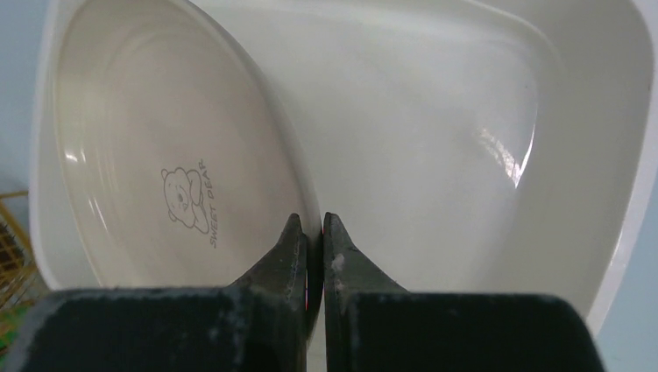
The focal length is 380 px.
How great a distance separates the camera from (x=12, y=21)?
0.347 metres

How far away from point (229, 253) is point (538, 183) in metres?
0.187

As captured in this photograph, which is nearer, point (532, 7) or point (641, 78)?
point (641, 78)

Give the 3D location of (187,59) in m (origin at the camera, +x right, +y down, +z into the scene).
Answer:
(-0.063, -0.057, 0.165)

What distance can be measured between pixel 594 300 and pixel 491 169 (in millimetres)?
101

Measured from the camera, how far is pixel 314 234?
121mm

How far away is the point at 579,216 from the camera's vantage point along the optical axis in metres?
0.198

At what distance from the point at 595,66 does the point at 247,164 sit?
0.583 feet

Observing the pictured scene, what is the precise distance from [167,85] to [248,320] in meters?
0.168

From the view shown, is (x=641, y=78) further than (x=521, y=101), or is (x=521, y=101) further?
(x=521, y=101)

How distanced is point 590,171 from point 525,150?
5.4 centimetres

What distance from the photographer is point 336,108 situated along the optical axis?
26.8 centimetres

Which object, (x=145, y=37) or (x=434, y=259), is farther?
(x=434, y=259)

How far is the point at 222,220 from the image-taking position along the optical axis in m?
0.179

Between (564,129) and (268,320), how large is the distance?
0.752 ft

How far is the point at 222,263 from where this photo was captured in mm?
183

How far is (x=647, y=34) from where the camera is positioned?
0.164 metres

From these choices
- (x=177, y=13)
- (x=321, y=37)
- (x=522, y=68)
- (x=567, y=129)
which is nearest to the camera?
(x=177, y=13)

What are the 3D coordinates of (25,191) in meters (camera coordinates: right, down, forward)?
(-0.293, 0.005, 0.352)

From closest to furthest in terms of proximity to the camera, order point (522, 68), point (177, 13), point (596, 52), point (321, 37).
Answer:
point (177, 13) → point (596, 52) → point (522, 68) → point (321, 37)

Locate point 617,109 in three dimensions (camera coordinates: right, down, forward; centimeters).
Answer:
(13.5, -3.6, 17.8)

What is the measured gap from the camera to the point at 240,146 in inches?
6.49

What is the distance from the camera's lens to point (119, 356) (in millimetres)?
31
